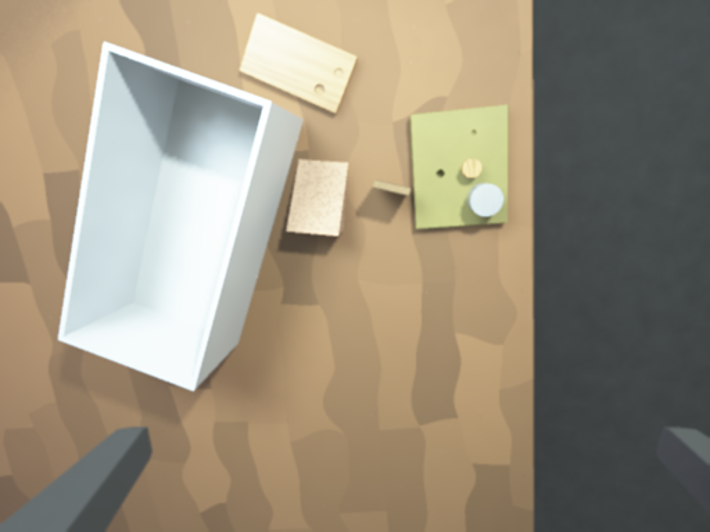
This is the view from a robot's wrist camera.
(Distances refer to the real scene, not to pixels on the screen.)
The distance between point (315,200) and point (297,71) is 13.3 cm.
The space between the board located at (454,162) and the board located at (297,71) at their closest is 7.3 cm.
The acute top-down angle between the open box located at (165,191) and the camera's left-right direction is 71°.
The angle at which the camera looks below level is 75°.
